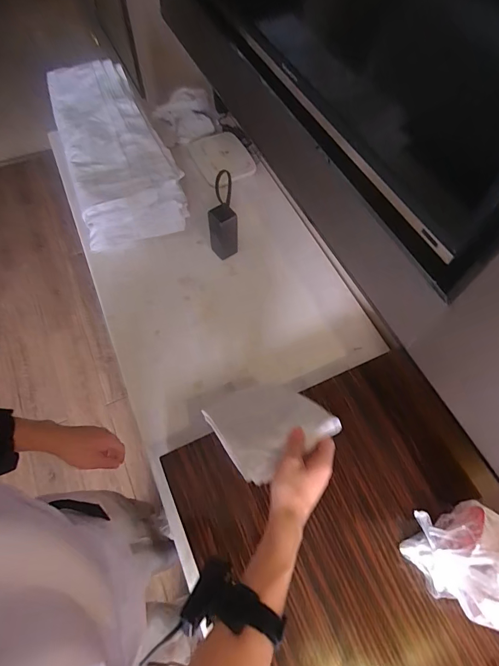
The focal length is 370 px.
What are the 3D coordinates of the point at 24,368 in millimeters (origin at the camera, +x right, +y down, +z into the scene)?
(-911, 143, 1519)

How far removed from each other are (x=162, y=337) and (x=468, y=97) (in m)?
0.96

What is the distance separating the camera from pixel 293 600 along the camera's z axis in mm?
564

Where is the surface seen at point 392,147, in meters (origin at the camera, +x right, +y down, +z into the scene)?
(0.404, -0.524, 1.058)

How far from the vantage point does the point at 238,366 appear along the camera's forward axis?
801 mm

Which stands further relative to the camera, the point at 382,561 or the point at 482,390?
the point at 382,561

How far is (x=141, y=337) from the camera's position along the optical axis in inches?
32.30

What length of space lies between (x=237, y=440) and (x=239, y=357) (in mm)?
308

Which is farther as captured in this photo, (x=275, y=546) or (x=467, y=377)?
(x=467, y=377)

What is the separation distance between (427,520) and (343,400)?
0.737 feet

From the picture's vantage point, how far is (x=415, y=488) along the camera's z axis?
628 mm

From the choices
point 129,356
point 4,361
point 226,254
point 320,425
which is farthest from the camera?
point 4,361

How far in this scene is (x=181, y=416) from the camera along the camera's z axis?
743 millimetres

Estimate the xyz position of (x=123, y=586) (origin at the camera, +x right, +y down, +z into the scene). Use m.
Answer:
(-0.152, 0.307, 0.454)

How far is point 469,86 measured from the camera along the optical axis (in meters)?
0.93

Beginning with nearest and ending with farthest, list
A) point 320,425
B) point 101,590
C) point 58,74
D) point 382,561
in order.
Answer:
point 101,590 → point 320,425 → point 382,561 → point 58,74

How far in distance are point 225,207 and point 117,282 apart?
12.42 inches

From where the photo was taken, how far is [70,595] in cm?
33.1

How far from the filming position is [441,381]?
576mm

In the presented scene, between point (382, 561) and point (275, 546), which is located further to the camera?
point (382, 561)

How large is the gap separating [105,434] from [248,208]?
73.3cm

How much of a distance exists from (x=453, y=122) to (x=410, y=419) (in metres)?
0.82

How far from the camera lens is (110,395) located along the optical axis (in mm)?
1485
